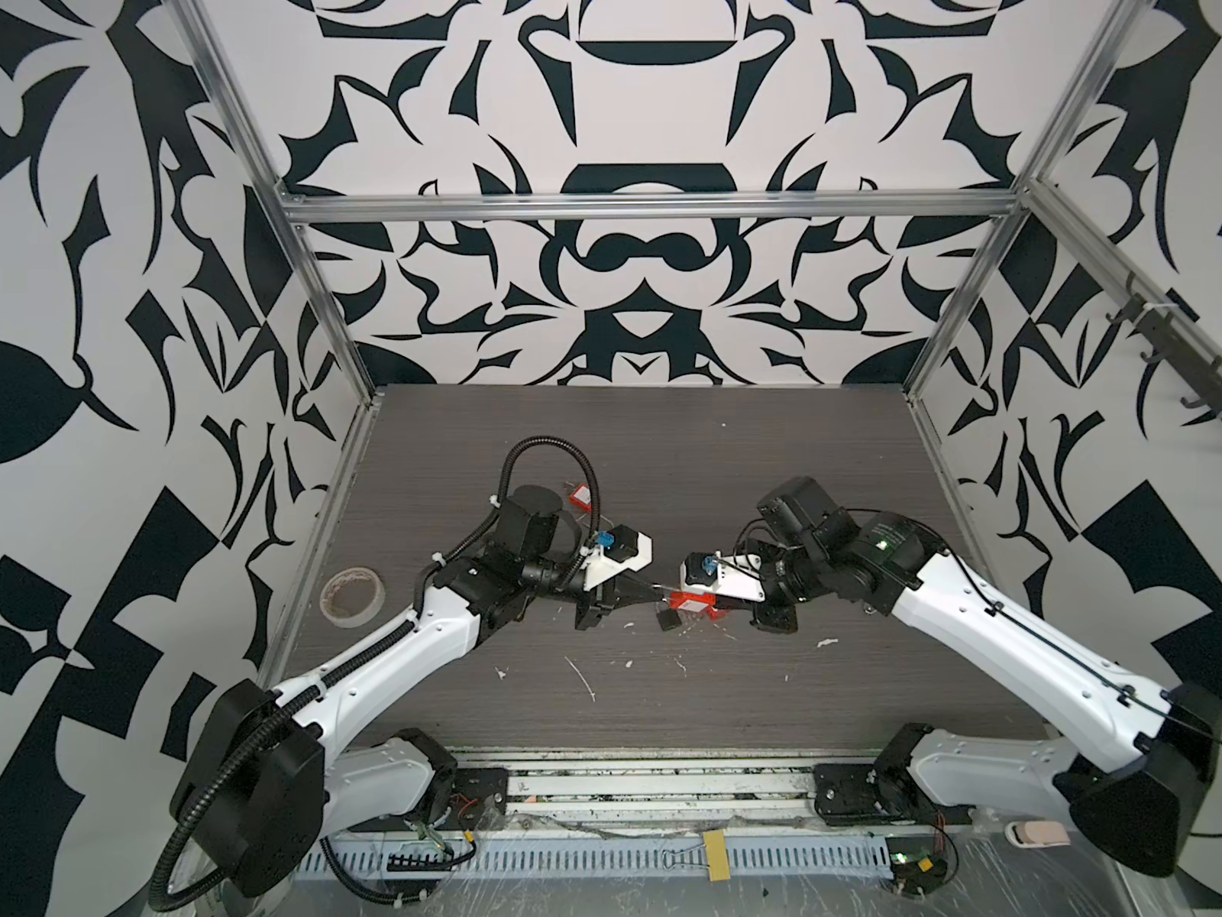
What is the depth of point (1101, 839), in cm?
44.4
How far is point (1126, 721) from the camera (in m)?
0.41
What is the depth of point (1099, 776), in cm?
45.3
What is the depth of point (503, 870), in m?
0.71
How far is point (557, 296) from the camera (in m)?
1.13
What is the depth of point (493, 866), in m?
0.71
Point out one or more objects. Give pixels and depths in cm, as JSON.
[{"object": "yellow tape piece", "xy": [719, 866], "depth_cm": 69.8}, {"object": "aluminium base rail", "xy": [489, 821], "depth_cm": 73.1}, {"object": "aluminium cage frame", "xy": [1018, 199], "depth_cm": 93.9}, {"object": "tape roll", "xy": [350, 598], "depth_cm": 93.2}, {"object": "pink object on rail", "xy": [1045, 832], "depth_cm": 70.5}]
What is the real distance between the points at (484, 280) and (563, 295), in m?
0.15
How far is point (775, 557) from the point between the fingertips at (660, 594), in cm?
15.4
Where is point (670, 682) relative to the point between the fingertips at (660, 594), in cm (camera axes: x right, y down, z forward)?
2.6, 16.6, 14.0
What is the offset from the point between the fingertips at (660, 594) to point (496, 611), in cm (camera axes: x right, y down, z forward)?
-17.6, -1.6, -13.1
